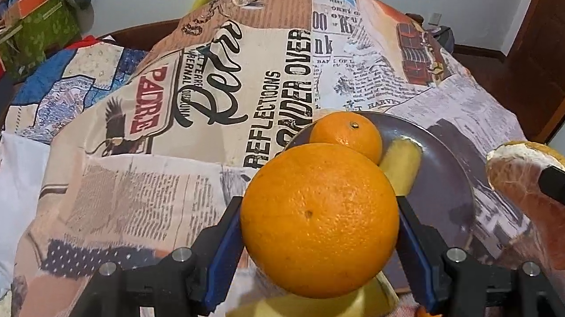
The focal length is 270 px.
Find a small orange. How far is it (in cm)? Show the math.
Pixel: (350, 129)
Edges: (316, 122), (381, 143)
Span in the image = sqrt((381 - 316)**2 + (143 - 122)**2) = 68 px
True span ~ 6.2 cm
Distance from the camera = focal length * true span / span in the image = 270 * 6.2 / 68 = 24.6 cm
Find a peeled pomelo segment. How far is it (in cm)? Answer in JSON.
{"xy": [514, 167], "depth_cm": 15.2}
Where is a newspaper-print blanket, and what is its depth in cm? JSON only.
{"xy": [149, 167], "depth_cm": 22.1}
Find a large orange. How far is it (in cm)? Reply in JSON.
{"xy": [318, 209], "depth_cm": 8.6}
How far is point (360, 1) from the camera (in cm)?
60.2
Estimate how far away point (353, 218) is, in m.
0.086
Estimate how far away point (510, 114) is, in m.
0.389
